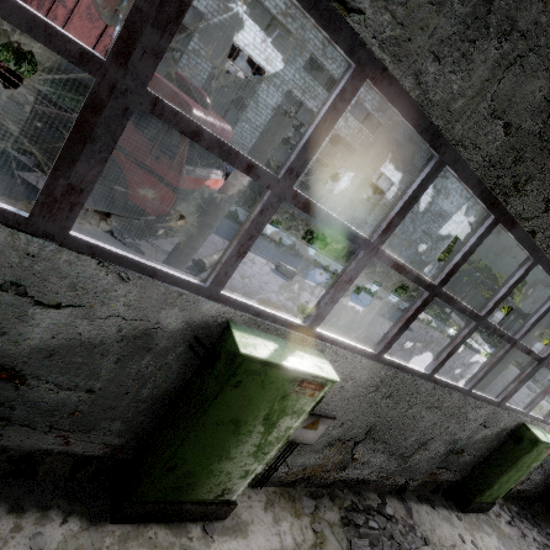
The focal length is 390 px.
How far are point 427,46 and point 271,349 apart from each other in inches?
118

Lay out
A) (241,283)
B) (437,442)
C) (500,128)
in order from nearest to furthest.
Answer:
1. (500,128)
2. (437,442)
3. (241,283)

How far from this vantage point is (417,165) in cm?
3226

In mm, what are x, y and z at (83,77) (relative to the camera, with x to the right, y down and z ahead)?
(-8341, -8690, 18989)

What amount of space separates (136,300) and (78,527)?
248 cm

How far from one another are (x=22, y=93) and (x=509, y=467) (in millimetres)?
13815

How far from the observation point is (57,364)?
3617mm

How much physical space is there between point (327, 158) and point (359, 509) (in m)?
40.8

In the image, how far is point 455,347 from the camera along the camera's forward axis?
5.67 metres

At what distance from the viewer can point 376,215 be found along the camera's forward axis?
33.6 meters

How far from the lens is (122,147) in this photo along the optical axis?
8.26 metres

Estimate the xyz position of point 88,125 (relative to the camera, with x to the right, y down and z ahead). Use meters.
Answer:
(-1.21, -0.98, 2.80)

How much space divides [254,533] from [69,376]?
3212mm

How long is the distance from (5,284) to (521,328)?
22.5 ft

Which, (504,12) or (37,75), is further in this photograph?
(37,75)

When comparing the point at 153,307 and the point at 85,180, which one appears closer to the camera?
the point at 85,180

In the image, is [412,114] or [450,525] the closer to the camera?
[412,114]

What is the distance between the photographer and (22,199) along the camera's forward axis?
9106mm

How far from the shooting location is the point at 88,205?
28.8ft

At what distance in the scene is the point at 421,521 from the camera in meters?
7.27

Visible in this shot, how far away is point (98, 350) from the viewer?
12.1ft

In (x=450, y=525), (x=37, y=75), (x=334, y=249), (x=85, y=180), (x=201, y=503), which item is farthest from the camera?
(x=334, y=249)

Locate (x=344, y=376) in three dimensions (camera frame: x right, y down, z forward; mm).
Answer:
(936, 1352, 5068)
